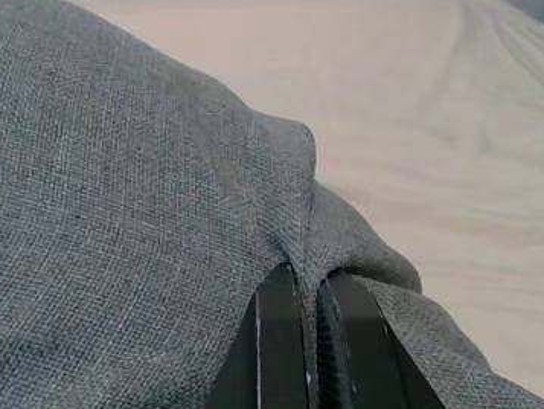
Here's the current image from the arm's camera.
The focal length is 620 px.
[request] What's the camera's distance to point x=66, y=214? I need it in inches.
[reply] 4.2
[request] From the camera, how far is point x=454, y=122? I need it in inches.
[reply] 24.2
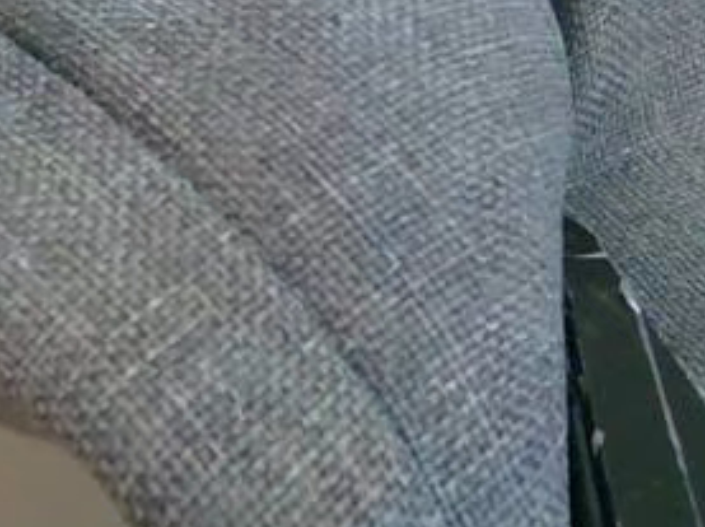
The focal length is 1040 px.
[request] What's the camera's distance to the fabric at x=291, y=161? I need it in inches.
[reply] 2.7
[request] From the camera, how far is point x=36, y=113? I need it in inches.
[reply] 2.8
